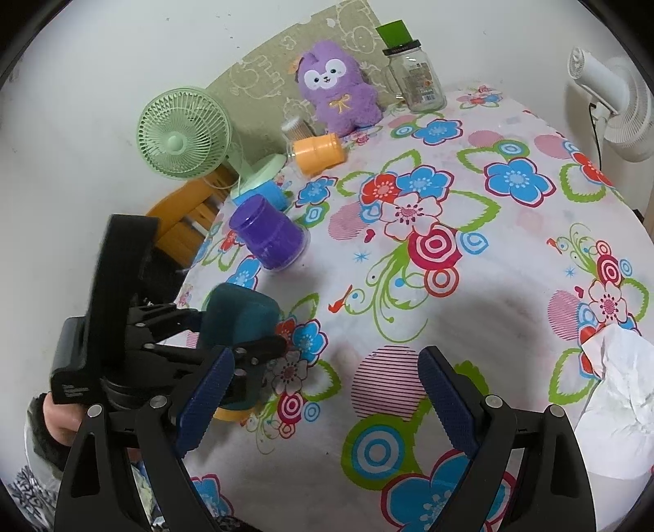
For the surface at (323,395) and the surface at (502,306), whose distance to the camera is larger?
the surface at (323,395)

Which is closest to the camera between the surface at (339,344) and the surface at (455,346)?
the surface at (455,346)

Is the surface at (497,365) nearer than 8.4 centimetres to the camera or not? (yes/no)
no

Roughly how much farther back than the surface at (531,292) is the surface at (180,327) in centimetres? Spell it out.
five centimetres

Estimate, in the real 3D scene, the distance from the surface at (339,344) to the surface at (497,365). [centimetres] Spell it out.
thirteen centimetres

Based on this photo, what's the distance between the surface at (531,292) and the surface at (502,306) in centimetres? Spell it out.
three centimetres

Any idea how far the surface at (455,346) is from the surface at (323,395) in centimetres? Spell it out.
eleven centimetres

